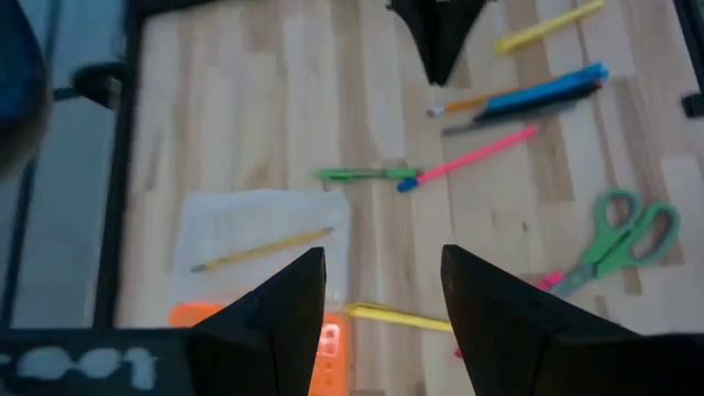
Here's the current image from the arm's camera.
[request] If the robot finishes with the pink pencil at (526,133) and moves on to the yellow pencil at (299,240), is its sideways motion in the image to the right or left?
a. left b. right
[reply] a.
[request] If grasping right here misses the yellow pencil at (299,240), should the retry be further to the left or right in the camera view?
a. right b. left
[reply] b.
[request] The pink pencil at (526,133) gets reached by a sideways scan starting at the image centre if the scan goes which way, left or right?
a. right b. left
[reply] a.
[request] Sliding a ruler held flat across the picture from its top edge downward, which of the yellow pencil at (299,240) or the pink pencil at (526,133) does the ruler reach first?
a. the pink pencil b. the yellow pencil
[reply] a.
